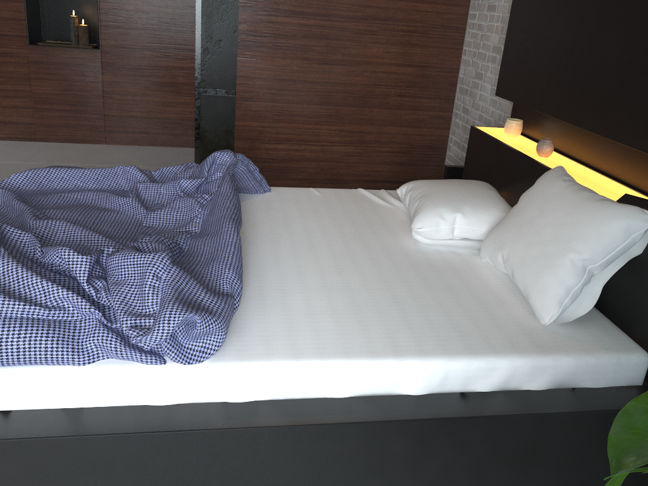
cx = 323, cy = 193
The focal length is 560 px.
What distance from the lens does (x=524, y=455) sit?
1.54 m

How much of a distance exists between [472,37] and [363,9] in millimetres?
739

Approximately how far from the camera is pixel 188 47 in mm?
4679

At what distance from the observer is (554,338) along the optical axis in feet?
5.47

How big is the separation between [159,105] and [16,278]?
11.7 ft

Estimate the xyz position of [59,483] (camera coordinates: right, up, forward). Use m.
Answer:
(-0.63, -0.69, 1.33)

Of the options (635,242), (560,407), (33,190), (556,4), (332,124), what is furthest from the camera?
(332,124)

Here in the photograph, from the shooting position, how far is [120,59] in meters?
4.63

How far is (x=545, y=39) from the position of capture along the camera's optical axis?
2498mm

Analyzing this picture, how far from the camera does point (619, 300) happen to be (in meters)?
1.83

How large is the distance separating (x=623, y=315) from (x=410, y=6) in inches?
97.6

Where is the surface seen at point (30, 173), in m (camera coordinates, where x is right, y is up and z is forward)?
(-1.17, 0.08, 2.22)

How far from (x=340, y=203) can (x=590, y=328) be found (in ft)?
4.01

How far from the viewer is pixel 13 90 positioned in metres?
4.58

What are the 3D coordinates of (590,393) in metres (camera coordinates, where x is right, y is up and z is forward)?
(0.76, -0.57, 1.60)

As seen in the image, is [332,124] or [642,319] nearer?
[642,319]

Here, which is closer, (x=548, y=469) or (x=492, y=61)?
(x=548, y=469)

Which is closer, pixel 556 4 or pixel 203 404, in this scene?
pixel 203 404

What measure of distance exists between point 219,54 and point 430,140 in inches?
62.0

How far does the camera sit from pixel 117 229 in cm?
197

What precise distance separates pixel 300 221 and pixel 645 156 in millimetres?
1342

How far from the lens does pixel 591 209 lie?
68.7 inches

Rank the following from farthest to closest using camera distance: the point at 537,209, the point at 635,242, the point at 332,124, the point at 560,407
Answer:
the point at 332,124 > the point at 537,209 > the point at 635,242 > the point at 560,407
